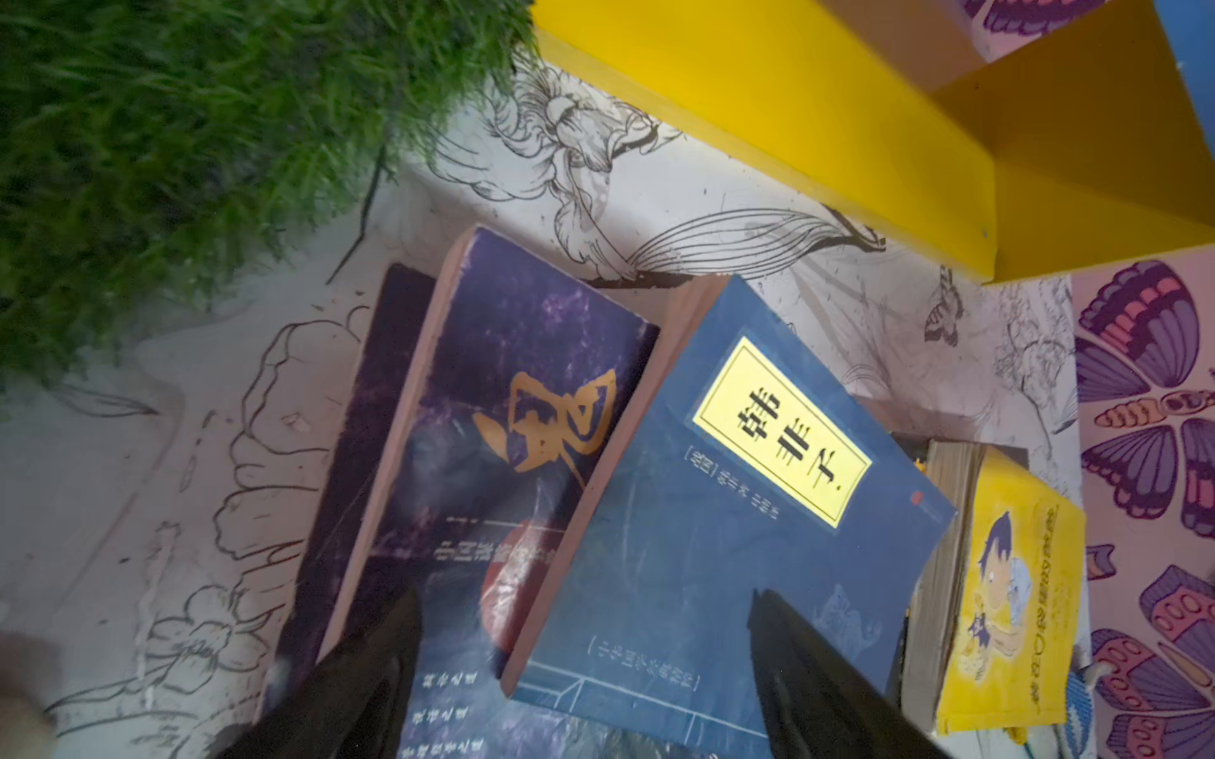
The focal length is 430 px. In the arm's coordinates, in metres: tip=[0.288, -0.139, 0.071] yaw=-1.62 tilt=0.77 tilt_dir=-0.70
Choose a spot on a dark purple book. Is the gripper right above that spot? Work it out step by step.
Dark purple book: at (513, 407)
Where the gripper would land: (522, 573)
Gap right in the picture: about -0.007 m
Gap up in the picture: about 0.045 m
Picture right, in the arm's axes = (cos(yaw), sin(yaw)) = (cos(-1.62), sin(-1.62)) = (-0.049, -0.999)
Picture up, in the arm's axes = (-sin(yaw), cos(yaw)) = (0.999, -0.049)
Move = gap right * picture right + gap up * picture up = -0.007 * (-0.049, -0.999) + 0.045 * (0.999, -0.049) = (0.045, 0.005) m
Goal = tip + move = (0.288, -0.139) + (0.045, 0.005) = (0.333, -0.134) m
Distance to move = sqrt(0.045^2 + 0.005^2) = 0.045 m
Lined up (within 0.02 m)? 0.045 >= 0.02, so no
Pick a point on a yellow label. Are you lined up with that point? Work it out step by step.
Yellow label: at (785, 432)
Where the gripper would land: (522, 573)
Gap right in the picture: about 0.090 m
Gap up in the picture: about 0.036 m
Picture right, in the arm's axes = (cos(yaw), sin(yaw)) = (cos(-1.62), sin(-1.62)) = (-0.049, -0.999)
Picture up, in the arm's axes = (-sin(yaw), cos(yaw)) = (0.999, -0.049)
Move = gap right * picture right + gap up * picture up = 0.090 * (-0.049, -0.999) + 0.036 * (0.999, -0.049) = (0.032, -0.092) m
Goal = tip + move = (0.288, -0.139) + (0.032, -0.092) = (0.320, -0.231) m
Distance to move = sqrt(0.032^2 + (-0.092)^2) = 0.097 m
Lined up (within 0.02 m)? 0.097 >= 0.02, so no
